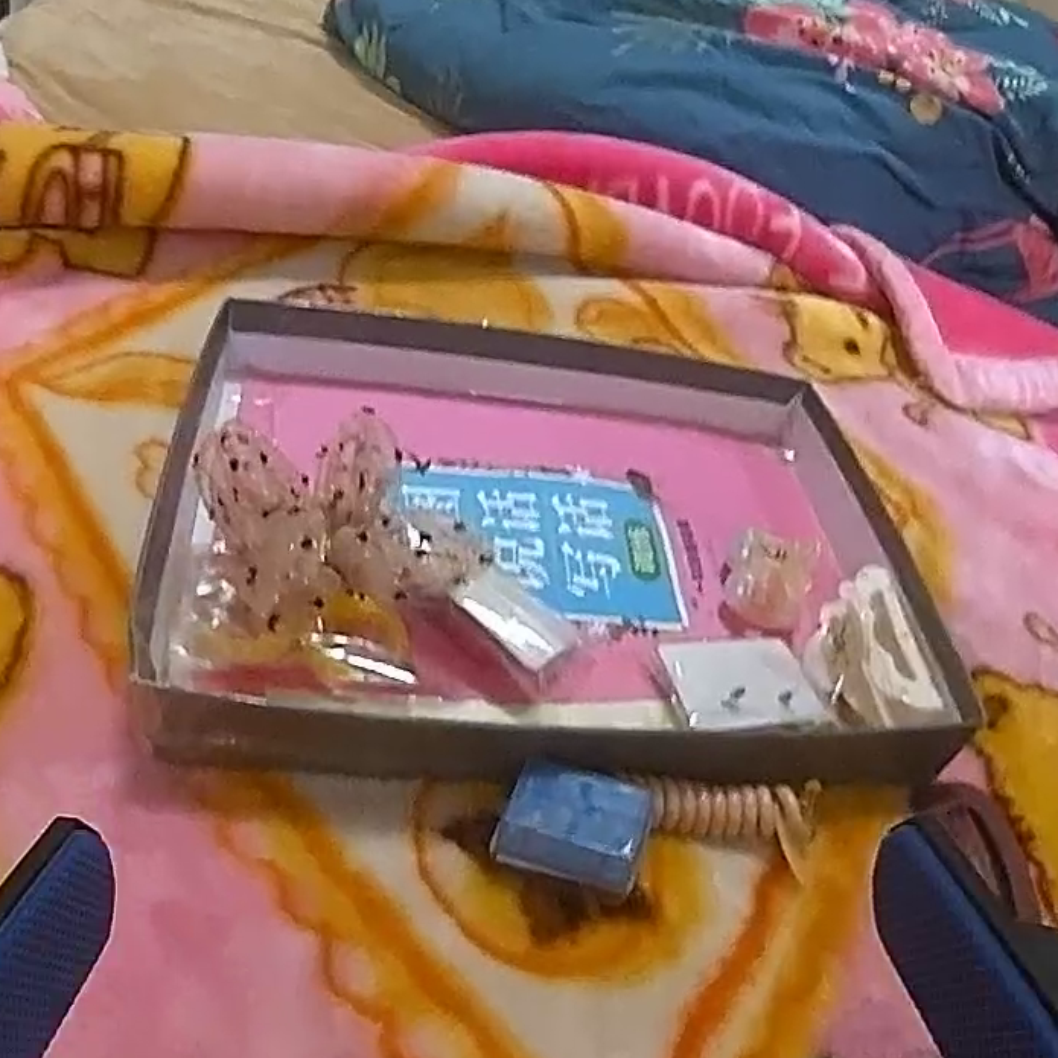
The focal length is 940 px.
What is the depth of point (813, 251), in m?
0.601
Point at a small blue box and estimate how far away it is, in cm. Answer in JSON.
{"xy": [568, 824], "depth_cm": 26.6}
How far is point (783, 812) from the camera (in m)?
0.296
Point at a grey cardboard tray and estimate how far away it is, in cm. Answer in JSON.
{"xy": [289, 343], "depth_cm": 42.7}
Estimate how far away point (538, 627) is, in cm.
33.3
